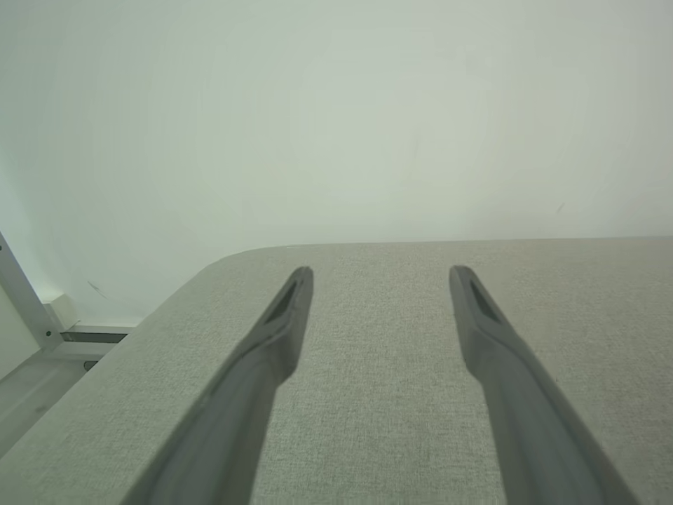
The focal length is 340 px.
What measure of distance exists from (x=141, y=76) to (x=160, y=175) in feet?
0.608

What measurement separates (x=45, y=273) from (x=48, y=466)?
866 mm

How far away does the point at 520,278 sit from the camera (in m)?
0.363

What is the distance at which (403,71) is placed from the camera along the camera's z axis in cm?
57.8

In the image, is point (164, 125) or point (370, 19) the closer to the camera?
point (370, 19)

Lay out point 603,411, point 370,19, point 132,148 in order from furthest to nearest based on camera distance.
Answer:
1. point 132,148
2. point 370,19
3. point 603,411

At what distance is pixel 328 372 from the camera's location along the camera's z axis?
28.1cm

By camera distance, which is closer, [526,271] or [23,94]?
[526,271]

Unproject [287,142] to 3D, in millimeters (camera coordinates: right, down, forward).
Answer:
(-92, -207, 667)

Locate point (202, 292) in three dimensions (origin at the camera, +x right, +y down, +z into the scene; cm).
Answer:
(-17.0, 5.2, 45.4)

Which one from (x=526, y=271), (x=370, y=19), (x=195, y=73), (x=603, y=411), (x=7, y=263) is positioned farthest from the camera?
(x=7, y=263)

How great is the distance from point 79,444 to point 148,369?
0.252 ft

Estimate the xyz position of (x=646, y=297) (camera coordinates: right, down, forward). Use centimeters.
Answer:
(31.1, 4.4, 30.3)

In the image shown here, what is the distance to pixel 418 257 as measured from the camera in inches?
17.44

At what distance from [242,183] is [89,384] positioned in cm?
46.7

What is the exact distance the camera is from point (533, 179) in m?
0.598

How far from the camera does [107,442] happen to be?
0.859 ft

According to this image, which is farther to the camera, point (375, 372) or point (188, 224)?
point (188, 224)

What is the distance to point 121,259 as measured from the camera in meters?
0.857

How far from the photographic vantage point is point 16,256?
0.925m

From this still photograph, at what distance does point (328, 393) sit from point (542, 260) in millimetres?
310

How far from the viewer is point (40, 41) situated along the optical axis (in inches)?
27.58

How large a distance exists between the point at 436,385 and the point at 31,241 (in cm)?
105.6
